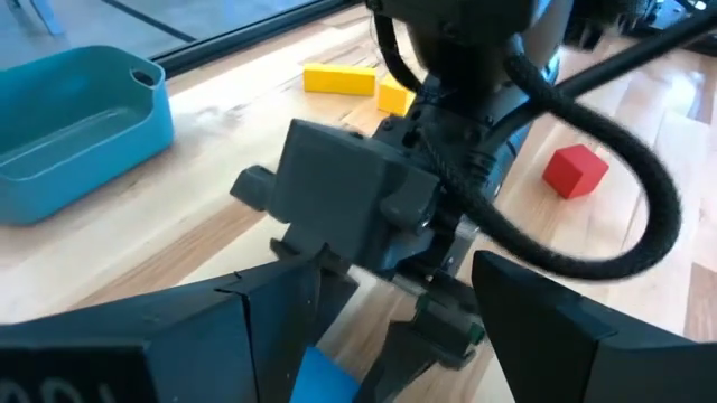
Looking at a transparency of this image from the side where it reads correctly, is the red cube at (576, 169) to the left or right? Right
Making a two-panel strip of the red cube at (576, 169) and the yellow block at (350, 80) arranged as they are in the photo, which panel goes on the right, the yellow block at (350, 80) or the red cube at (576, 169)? The red cube
